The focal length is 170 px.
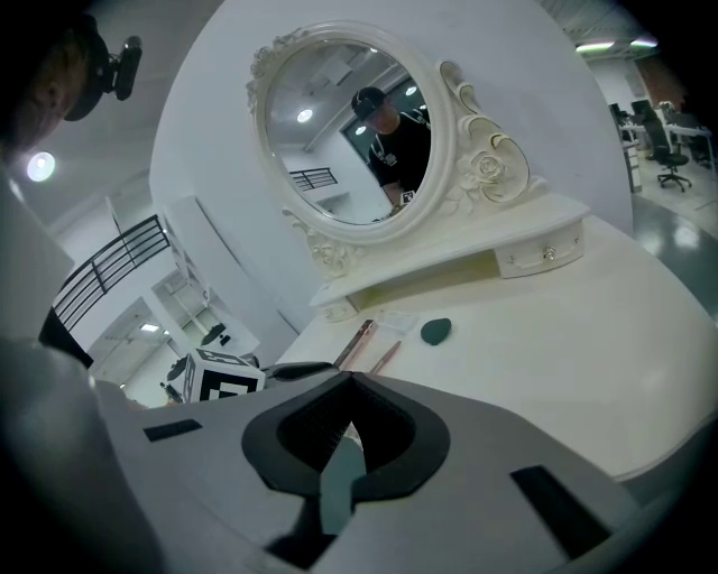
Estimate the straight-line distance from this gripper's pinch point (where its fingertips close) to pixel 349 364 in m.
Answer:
0.264

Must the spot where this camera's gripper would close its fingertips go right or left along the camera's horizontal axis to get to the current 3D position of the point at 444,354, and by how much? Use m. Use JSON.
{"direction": "right", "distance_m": 0.141}

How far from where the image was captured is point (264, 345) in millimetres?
1036

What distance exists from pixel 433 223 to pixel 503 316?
0.846 feet

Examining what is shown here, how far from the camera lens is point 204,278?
854 mm

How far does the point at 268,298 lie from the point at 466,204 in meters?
1.215

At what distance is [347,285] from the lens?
0.504m

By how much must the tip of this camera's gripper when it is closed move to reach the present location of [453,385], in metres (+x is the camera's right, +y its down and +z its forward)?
(0.132, 0.073, 0.078)

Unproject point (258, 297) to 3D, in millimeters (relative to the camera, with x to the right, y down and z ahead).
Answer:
(-680, 67, 1075)

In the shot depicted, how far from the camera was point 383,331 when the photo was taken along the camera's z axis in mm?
377

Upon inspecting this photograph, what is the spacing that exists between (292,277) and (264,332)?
1.688ft

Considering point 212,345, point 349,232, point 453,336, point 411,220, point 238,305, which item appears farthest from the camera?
point 212,345

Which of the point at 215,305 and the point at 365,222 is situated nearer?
the point at 365,222

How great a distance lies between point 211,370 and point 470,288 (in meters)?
0.417

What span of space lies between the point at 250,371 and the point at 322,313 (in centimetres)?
43.1

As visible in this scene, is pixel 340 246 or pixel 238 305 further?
pixel 238 305

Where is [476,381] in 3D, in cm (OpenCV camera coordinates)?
(14.7, 11.6, 16.8)

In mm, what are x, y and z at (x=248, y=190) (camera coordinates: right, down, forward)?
(-490, -444, 626)

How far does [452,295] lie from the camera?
329mm

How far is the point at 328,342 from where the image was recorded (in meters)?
0.487

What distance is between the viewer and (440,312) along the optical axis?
0.315 m

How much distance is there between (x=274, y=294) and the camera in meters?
1.045

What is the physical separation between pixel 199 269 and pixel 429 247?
1.247m

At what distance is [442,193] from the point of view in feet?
1.044

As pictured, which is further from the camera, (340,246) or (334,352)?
(340,246)

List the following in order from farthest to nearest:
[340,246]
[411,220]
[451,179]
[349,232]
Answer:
[340,246] → [349,232] → [411,220] → [451,179]

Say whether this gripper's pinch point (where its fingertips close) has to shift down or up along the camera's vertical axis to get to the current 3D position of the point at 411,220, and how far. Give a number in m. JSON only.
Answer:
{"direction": "up", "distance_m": 0.217}
